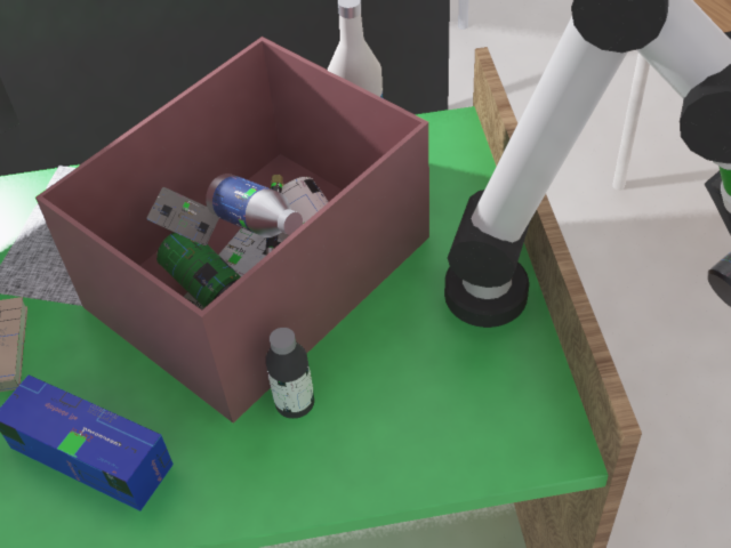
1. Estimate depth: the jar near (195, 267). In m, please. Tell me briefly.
1.3 m from the camera.
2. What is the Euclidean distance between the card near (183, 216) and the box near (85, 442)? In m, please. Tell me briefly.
Just about 0.3 m.
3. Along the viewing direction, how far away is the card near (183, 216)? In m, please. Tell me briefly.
About 1.3 m.
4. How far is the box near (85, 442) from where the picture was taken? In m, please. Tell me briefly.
1.2 m or so.
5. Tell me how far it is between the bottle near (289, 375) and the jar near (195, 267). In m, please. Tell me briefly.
Roughly 0.2 m in a straight line.
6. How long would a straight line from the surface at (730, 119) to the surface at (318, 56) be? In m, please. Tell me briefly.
Around 1.0 m, point to point.
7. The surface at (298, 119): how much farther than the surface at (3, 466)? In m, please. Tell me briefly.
The surface at (298, 119) sits 0.2 m further back.
